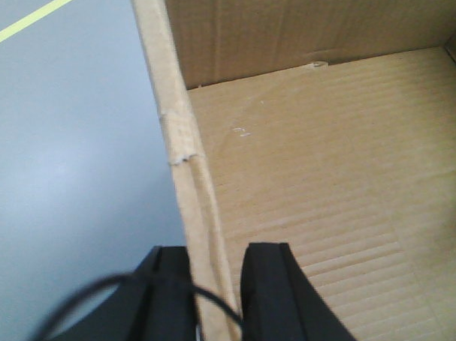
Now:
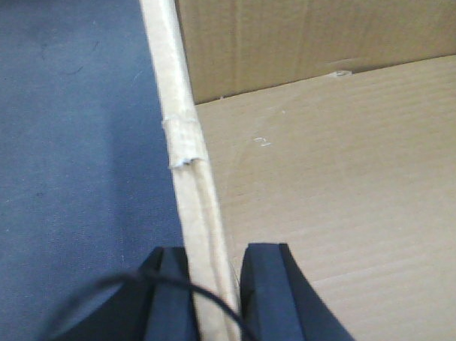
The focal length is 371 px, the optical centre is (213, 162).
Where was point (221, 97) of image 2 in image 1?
[200, 86]
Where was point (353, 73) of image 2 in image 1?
[329, 64]
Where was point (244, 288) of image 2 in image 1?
on the gripper
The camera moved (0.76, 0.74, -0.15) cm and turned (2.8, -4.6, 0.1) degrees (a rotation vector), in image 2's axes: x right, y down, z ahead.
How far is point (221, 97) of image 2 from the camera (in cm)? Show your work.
Match in image 1: (200, 86)
Lens distortion: small
With the camera's turn undone = (200, 86) rotated by (-2.8, 4.6, -0.1) degrees = (230, 105)
Parallax in x = 230 - 221 = 9 px, too small to triangulate
Estimated depth ~ 35.0 cm
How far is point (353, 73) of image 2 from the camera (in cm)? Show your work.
Match in image 1: (329, 64)
Lens distortion: small
With the camera's turn undone = (329, 64) rotated by (-2.8, 4.6, -0.1) degrees = (361, 80)
Parallax in x = 361 - 353 = 8 px, too small to triangulate
Estimated depth ~ 35.0 cm
